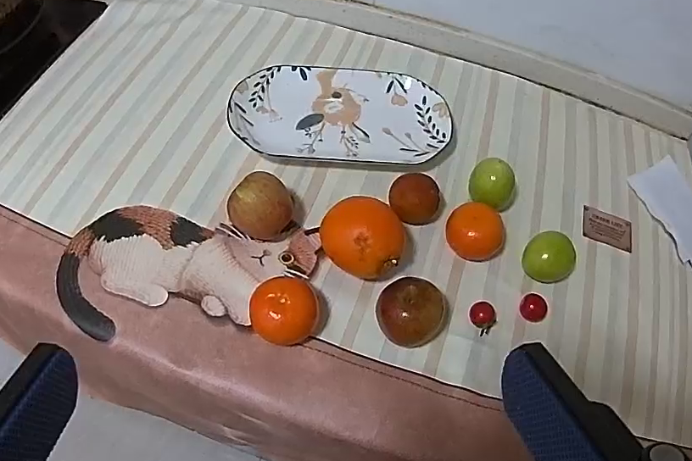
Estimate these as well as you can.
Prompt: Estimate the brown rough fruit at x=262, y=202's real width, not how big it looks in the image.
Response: 2.6 inches

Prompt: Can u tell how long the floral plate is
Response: 11.1 inches

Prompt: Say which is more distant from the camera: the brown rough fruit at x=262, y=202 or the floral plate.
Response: The floral plate

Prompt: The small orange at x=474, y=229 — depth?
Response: 20.2 inches

